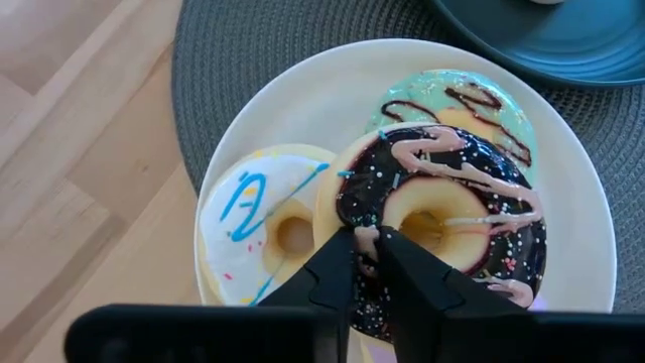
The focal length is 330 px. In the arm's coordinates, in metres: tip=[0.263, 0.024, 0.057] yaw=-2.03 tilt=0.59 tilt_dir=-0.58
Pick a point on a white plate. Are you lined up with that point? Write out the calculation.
White plate: at (312, 107)
Where the gripper would land: (335, 249)
Error right in the image ≈ -0.014 m
Error up in the image ≈ 0.069 m
Image right, in the arm's axes = (cos(yaw), sin(yaw)) = (cos(-2.03), sin(-2.03)) = (-0.443, -0.896)
Image up, in the arm's axes = (-sin(yaw), cos(yaw)) = (0.896, -0.443)
Move = error right × image right + error up × image up = -0.014 × (-0.443, -0.896) + 0.069 × (0.896, -0.443) = (0.068, -0.018) m
Goal = tip + move = (0.263, 0.024) + (0.068, -0.018) = (0.331, 0.006) m
Length of the move = √(0.068² + (-0.018)²) = 0.070 m
Lined up (within 0.02 m)? 0.070 ≥ 0.02, so no
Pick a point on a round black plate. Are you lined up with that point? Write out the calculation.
Round black plate: at (569, 43)
Where the gripper would land: (335, 249)
Error right in the image ≈ 0.141 m
Error up in the image ≈ 0.120 m
Image right, in the arm's axes = (cos(yaw), sin(yaw)) = (cos(-2.03), sin(-2.03)) = (-0.443, -0.896)
Image up, in the arm's axes = (-sin(yaw), cos(yaw)) = (0.896, -0.443)
Move = error right × image right + error up × image up = 0.141 × (-0.443, -0.896) + 0.120 × (0.896, -0.443) = (0.045, -0.179) m
Goal = tip + move = (0.263, 0.024) + (0.045, -0.179) = (0.308, -0.155) m
Length of the move = √(0.045² + (-0.179)²) = 0.185 m
Lined up (within 0.02 m)? 0.185 ≥ 0.02, so no
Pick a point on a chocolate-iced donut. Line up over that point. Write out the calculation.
Chocolate-iced donut: at (419, 171)
Where the gripper would land: (335, 249)
Error right in the image ≈ 0.019 m
Error up in the image ≈ 0.020 m
Image right, in the arm's axes = (cos(yaw), sin(yaw)) = (cos(-2.03), sin(-2.03)) = (-0.443, -0.896)
Image up, in the arm's axes = (-sin(yaw), cos(yaw)) = (0.896, -0.443)
Move = error right × image right + error up × image up = 0.019 × (-0.443, -0.896) + 0.020 × (0.896, -0.443) = (0.010, -0.026) m
Goal = tip + move = (0.263, 0.024) + (0.010, -0.026) = (0.273, -0.002) m
Length of the move = √(0.010² + (-0.026)²) = 0.028 m
Already lined up (within 0.02 m)? 0.028 ≥ 0.02, so no
